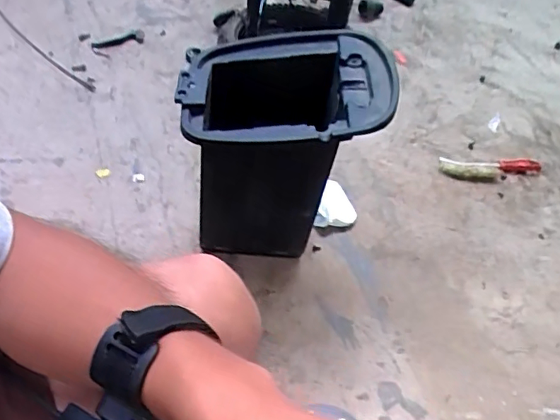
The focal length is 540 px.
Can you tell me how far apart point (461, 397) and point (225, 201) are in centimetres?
45.8

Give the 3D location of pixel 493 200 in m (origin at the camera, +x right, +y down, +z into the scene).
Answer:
(0.419, -0.019, 1.054)

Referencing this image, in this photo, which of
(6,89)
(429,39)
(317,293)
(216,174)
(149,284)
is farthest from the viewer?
(429,39)

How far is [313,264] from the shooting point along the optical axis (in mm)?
917

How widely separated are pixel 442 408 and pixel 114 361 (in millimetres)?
644

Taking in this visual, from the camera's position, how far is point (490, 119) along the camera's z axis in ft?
3.774

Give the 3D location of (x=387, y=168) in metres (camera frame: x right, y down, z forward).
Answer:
(0.211, -0.081, 1.054)

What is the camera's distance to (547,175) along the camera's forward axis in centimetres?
110.3

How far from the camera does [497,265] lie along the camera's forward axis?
3.150 feet

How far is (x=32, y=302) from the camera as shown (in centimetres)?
32.0

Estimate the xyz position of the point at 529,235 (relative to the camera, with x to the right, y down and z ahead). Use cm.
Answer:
(47.0, 4.9, 100.9)

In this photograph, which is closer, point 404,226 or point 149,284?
point 149,284

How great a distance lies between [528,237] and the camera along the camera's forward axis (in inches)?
39.65

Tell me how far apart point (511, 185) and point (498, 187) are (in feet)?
0.091

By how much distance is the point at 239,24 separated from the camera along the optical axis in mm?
1174

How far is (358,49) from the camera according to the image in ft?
2.415

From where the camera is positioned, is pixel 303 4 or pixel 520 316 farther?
pixel 303 4

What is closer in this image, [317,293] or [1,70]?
[317,293]

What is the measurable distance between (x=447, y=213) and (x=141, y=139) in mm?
608

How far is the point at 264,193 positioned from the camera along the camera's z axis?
75.7cm

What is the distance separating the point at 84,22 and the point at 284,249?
0.830 metres

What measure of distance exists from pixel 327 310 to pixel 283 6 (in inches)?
27.77

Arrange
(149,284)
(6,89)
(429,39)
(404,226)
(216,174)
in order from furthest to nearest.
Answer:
(429,39) > (6,89) > (404,226) > (216,174) > (149,284)
